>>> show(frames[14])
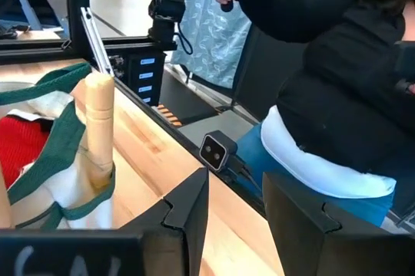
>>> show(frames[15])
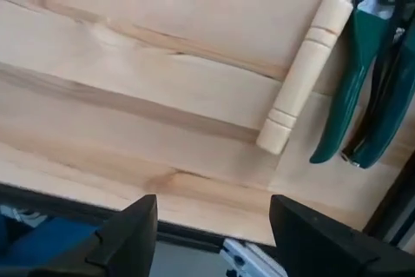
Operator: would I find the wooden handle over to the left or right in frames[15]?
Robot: right
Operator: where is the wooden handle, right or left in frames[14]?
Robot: left
